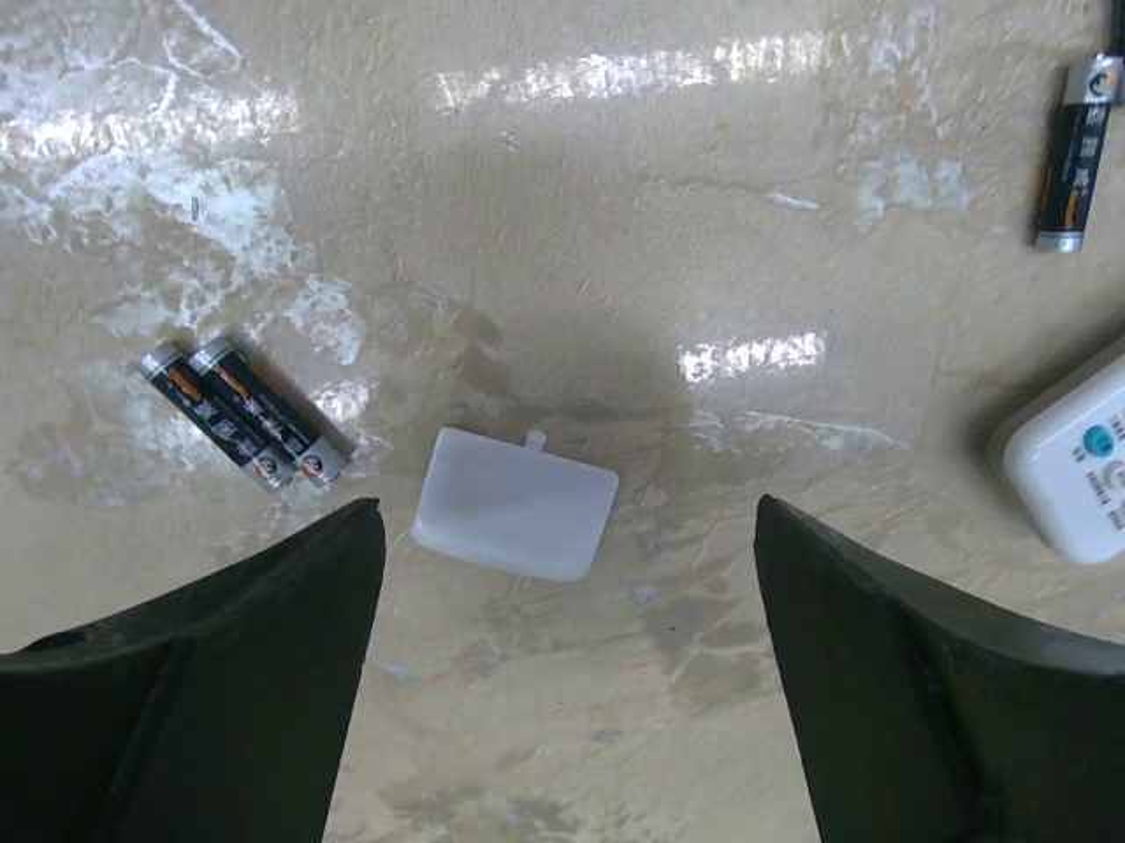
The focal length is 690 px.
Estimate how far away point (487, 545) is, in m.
0.180
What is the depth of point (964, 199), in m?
0.167
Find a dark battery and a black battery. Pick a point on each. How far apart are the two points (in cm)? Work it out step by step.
Dark battery: at (166, 369), depth ≈ 15.6 cm
Black battery: at (1092, 78), depth ≈ 15.4 cm
Difference in the image plane ≈ 22.0 cm
Depth difference = 15.6 - 15.4 = 0.2 cm
Total distance = sqrt(difference in the image plane^2 + depth difference^2) = sqrt(22.0^2 + 0.2^2) = 22.0 cm
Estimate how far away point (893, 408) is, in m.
0.186
